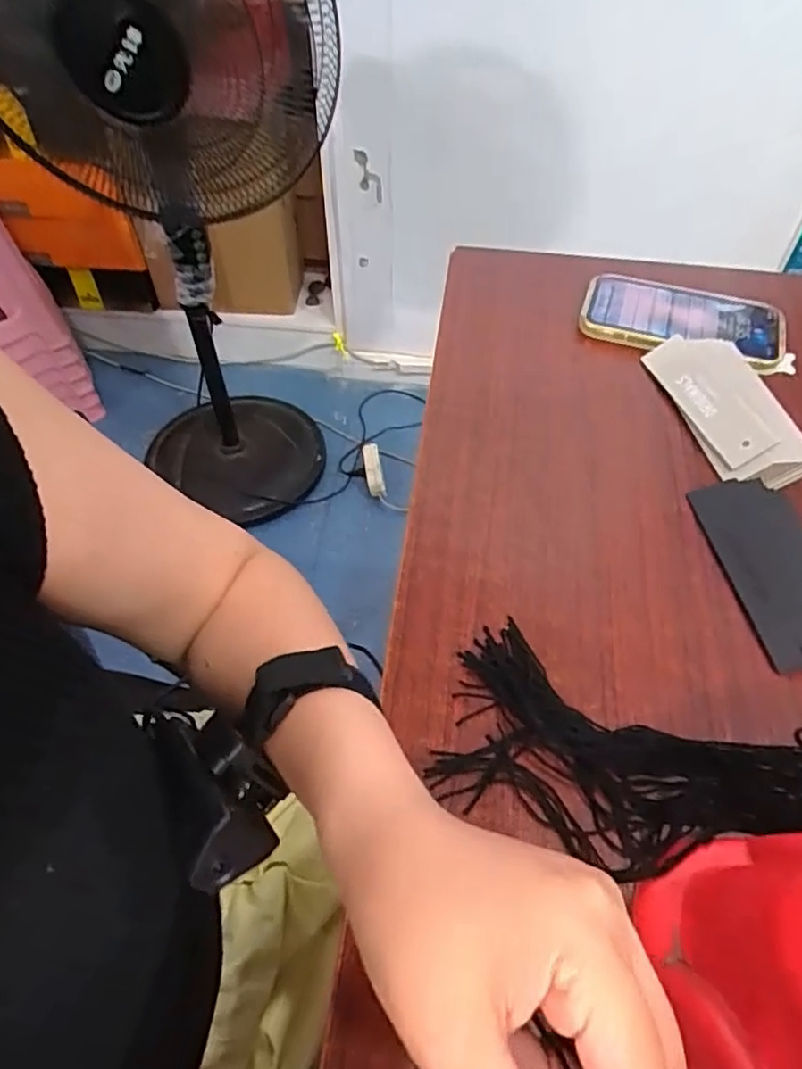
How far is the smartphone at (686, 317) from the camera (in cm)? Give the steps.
Edges: (578, 314), (794, 359)
True span across the line of sight ~ 17.8 cm
Apparent span = sqrt((794 - 578)**2 + (359 - 314)**2) = 221 px
Focal length ~ 630 px
Distance = focal length * true span / apparent span = 630 * 17.8 / 221 = 50.7 cm
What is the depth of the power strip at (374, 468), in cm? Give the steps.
Edges: (368, 443), (378, 499)
True span across the line of sight ~ 12.8 cm
Apparent span = sqrt((378 - 368)**2 + (499 - 443)**2) = 57 px
Distance = focal length * true span / apparent span = 630 * 12.8 / 57 = 141.5 cm
